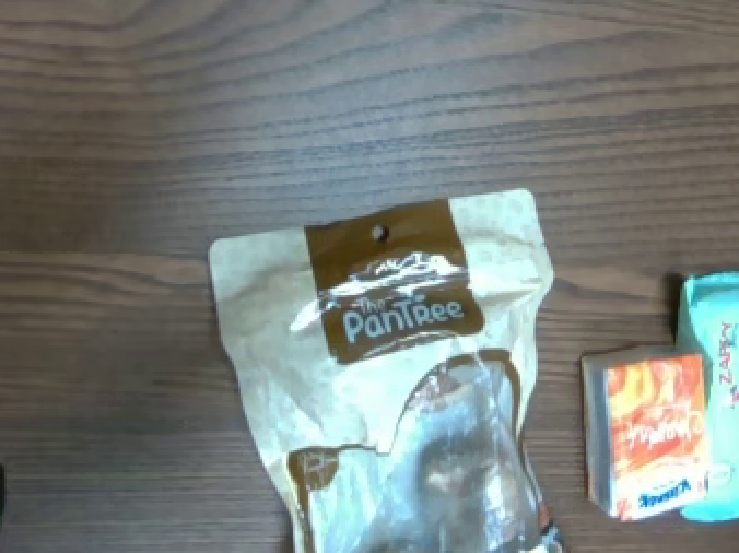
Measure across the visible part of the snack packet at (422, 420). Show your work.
Real size ≈ 12.6 cm
Edge pixels: (257, 442), (526, 407)
Size in pixels = sqrt((526 - 257)^2 + (442 - 407)^2) = 271 px
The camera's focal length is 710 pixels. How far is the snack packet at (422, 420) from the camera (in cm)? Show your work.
Depth = focal length * real size / size in pixels = 710 * 12.6 / 271 = 33.0 cm
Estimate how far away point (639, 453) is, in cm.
33.3
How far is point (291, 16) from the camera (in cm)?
31.7
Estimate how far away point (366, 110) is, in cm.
32.5
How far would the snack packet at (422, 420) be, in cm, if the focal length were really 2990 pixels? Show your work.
Depth = focal length * real size / size in pixels = 2990 * 12.6 / 271 = 139.0 cm
